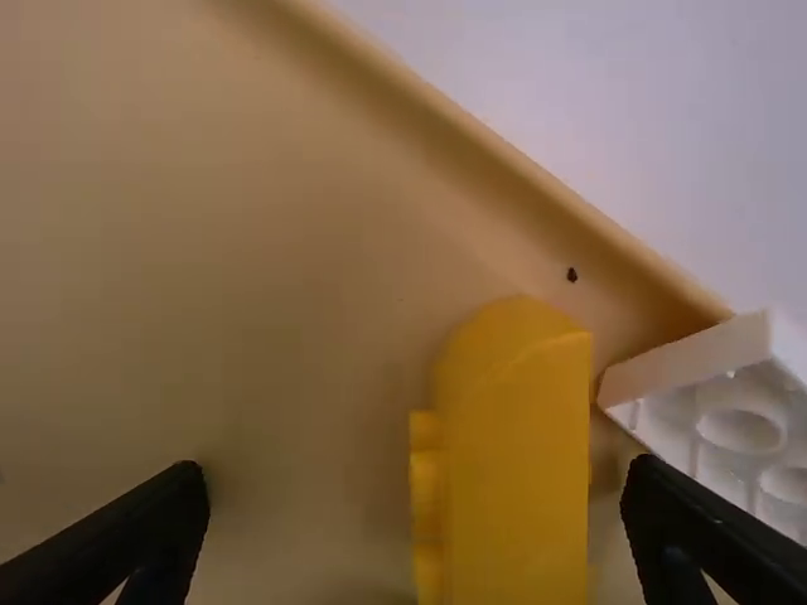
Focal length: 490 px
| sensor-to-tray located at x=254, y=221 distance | 9 centimetres |
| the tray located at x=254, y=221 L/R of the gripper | Left |
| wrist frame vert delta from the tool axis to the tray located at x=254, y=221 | Up: 5 centimetres |
